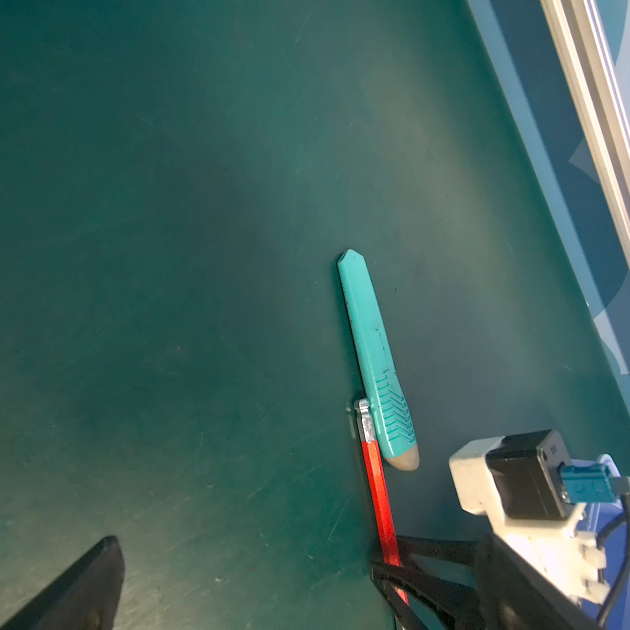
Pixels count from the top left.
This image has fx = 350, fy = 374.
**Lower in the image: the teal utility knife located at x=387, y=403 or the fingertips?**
the fingertips

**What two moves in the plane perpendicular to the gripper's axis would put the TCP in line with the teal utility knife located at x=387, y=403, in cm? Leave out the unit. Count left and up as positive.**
(-6.3, -5.7)

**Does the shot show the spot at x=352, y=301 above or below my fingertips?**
above

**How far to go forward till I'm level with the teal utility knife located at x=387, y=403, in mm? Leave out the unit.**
135

